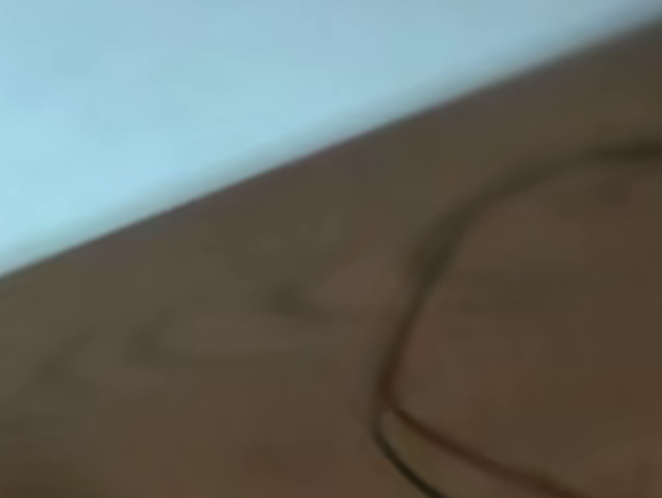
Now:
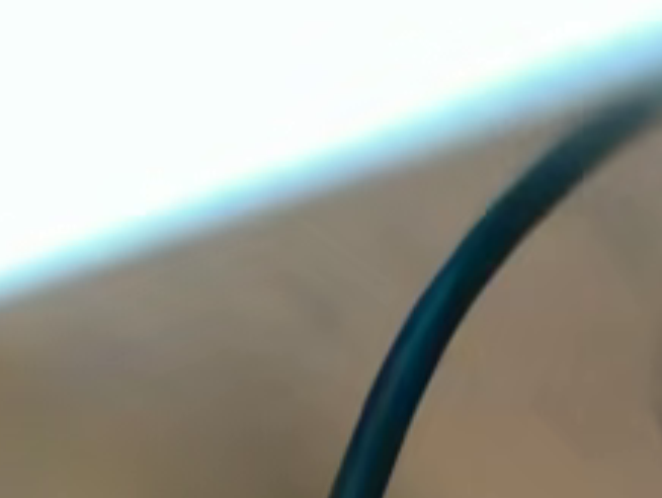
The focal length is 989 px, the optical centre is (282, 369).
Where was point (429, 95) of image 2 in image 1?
[124, 154]
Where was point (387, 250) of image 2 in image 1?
[100, 291]
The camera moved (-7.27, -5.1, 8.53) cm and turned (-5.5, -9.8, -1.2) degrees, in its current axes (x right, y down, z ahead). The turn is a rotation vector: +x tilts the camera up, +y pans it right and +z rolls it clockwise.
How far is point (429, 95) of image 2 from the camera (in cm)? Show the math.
Match in image 1: (124, 154)
Lens distortion: small
With the camera's turn undone = (124, 154) rotated by (5.5, 9.8, 1.2) degrees = (298, 54)
Parallax in x = 298 − 429 = -131 px
Pixels from centre = 298 − 282 = 16 px
Depth = (focal length × move right − pixels from centre × move ahead) ÷ parallax = (989 × (-7.27) − 16 × 8.53) ÷ (-131) = (-7190.03 − 136.48) ÷ (-131) = -7326.51 ÷ (-131) = 55.9 cm
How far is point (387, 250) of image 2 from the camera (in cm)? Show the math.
Match in image 1: (100, 291)
Lens distortion: small
With the camera's turn undone = (100, 291) rotated by (5.5, 9.8, 1.2) degrees = (273, 194)
Parallax in x = 273 − 387 = -114 px
Pixels from centre = 273 − 282 = -9 px
Depth = (focal length × move right − pixels from centre × move ahead) ÷ parallax = (989 × (-7.27) − (-9) × 8.53) ÷ (-114) = (-7190.03 − (-76.77)) ÷ (-114) = -7113.26 ÷ (-114) = 62.4 cm
